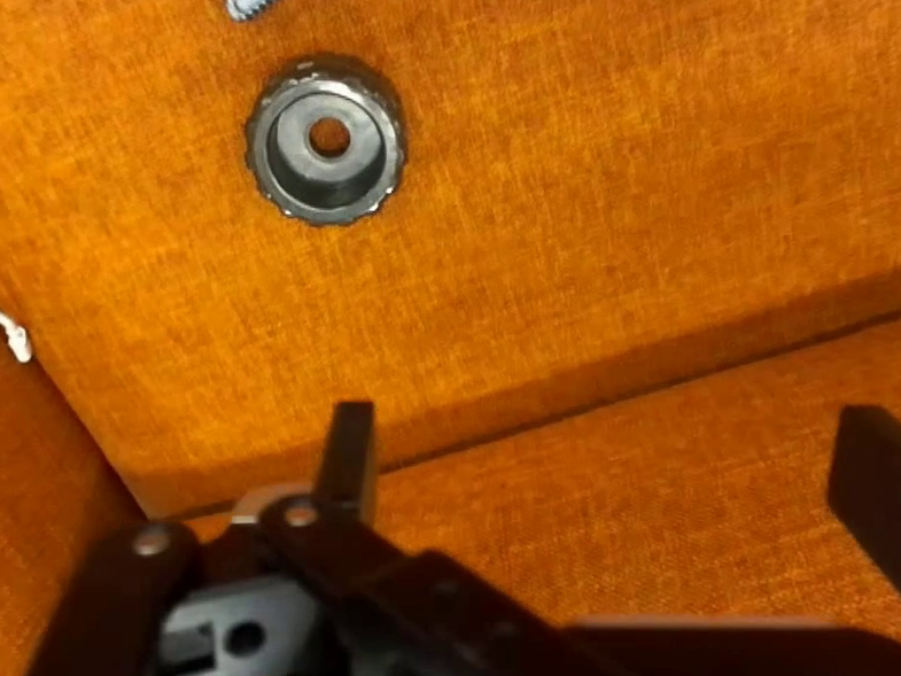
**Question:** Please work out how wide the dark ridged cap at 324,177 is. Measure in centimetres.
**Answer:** 6.0

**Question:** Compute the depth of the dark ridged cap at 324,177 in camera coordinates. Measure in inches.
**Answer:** 13.1

